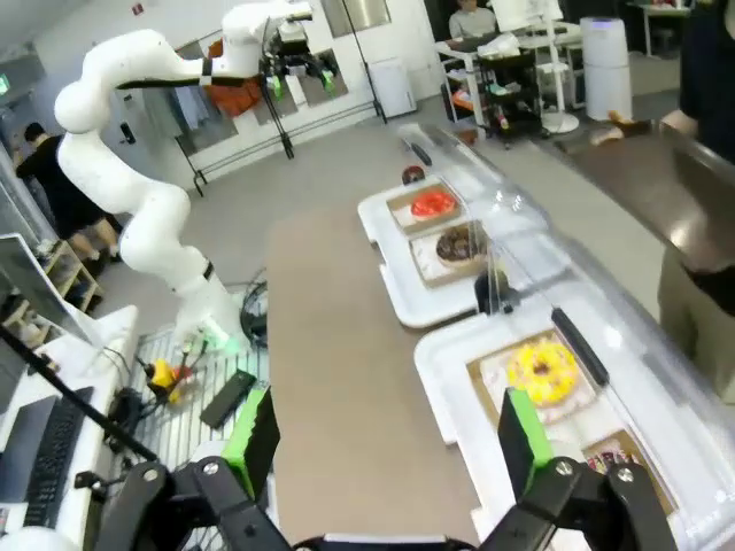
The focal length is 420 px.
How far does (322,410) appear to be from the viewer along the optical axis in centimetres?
61.0

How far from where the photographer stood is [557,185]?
2.346 meters

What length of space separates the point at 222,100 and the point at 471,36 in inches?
92.27

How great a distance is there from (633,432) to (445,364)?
0.927 ft

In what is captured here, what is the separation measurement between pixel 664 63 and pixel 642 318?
17.186 feet

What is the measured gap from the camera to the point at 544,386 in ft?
1.601

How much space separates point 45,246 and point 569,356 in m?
3.614

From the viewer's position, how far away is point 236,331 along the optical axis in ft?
3.288

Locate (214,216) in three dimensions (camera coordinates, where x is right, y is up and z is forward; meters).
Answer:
(-1.293, 0.582, 3.320)

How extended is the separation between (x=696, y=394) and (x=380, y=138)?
3.406m

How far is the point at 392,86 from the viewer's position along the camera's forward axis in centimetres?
371.1

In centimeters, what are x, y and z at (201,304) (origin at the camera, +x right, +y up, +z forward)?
(-39.5, -4.5, 93.9)

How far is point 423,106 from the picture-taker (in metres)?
3.976

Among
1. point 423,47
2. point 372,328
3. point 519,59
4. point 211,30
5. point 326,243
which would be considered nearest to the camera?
point 372,328

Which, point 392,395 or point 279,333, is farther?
point 279,333

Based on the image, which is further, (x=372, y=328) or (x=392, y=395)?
(x=372, y=328)

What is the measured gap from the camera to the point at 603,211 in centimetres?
205.6

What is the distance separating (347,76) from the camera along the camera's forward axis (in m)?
3.804

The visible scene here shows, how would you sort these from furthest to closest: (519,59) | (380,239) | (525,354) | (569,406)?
(519,59) → (380,239) → (525,354) → (569,406)

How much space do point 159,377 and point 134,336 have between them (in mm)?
310

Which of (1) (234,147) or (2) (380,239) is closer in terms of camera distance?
(2) (380,239)

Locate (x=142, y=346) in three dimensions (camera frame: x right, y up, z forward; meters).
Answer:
(-0.661, -0.177, 1.098)

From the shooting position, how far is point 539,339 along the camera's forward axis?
1.785 ft
